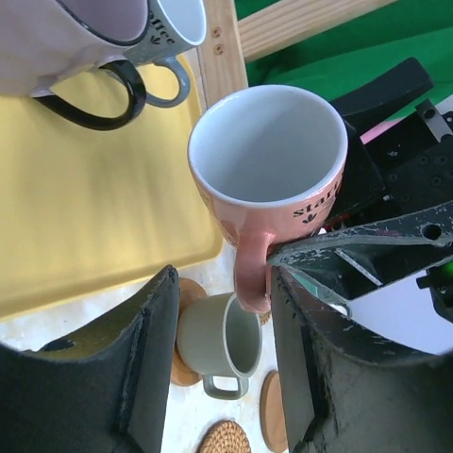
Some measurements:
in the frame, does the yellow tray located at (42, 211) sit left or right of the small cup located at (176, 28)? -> left
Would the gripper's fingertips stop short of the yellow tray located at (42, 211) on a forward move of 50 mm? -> yes
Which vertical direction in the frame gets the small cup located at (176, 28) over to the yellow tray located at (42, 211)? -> down
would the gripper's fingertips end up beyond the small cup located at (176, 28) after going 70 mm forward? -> no
